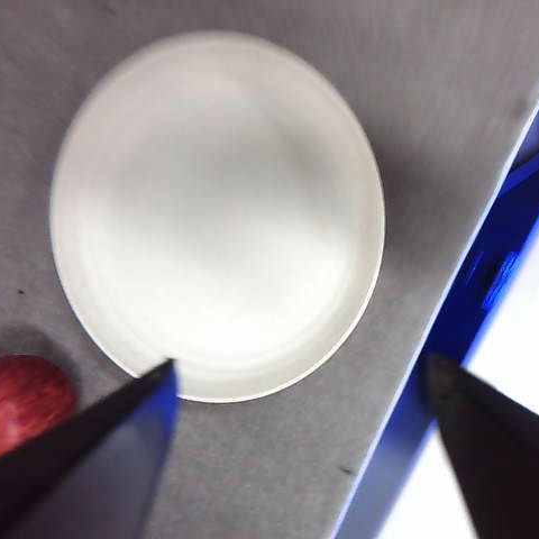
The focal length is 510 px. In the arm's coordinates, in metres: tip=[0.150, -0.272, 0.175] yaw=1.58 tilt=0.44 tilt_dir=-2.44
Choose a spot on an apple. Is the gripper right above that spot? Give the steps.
Apple: pixel (9, 398)
Where the gripper would land: (393, 315)
Offset right in the image ≈ -0.210 m
Offset up in the image ≈ -0.047 m
Image right, in the arm's axes = (cos(yaw), sin(yaw)) = (cos(1.58), sin(1.58)) = (-0.009, 1.000)
Image up, in the arm's axes = (-sin(yaw), cos(yaw)) = (-1.000, -0.009)
Move = offset right × image right + offset up × image up = -0.210 × (-0.009, 1.000) + (-0.047) × (-1.000, -0.009) = (0.049, -0.210) m
Goal = tip + move = (0.150, -0.272) + (0.049, -0.210) = (0.199, -0.482) m
Distance to move = √(0.049² + (-0.210)²) = 0.216 m
Lined up (within 0.02 m)? 0.216 ≥ 0.02, so no
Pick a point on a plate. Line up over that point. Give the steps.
Plate: pixel (219, 208)
Where the gripper would land: (393, 315)
Offset right in the image ≈ -0.101 m
Offset up in the image ≈ 0.062 m
Image right, in the arm's axes = (cos(yaw), sin(yaw)) = (cos(1.58), sin(1.58)) = (-0.009, 1.000)
Image up, in the arm's axes = (-sin(yaw), cos(yaw)) = (-1.000, -0.009)
Move = offset right × image right + offset up × image up = -0.101 × (-0.009, 1.000) + 0.062 × (-1.000, -0.009) = (-0.061, -0.102) m
Goal = tip + move = (0.150, -0.272) + (-0.061, -0.102) = (0.089, -0.374) m
Distance to move = √((-0.061)² + (-0.102)²) = 0.119 m
Lined up to begin with (within 0.02 m)? 0.119 ≥ 0.02, so no
